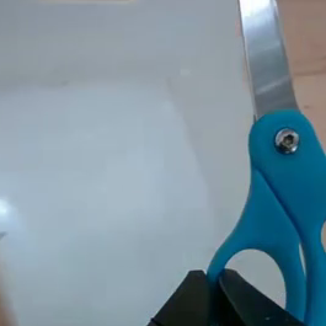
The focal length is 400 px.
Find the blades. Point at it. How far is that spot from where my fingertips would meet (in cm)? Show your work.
Where the fingertips would meet: pixel (215, 291), depth ≈ 11.0 cm
Blades: pixel (266, 58), depth ≈ 10.6 cm
Forward = object depth − fingertip depth = 10.6 − 11.0 = -0.4 cm
Right of the fingertips ≈ 1.3 cm
Down from the fingertips ≈ -6.3 cm
Straight-line distance = √(forward² + right² + down²) = √((-0.4)² + 1.3² + (-6.3)²) = 6.4 cm
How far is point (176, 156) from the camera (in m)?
0.231
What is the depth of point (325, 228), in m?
0.282
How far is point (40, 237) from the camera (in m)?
0.185
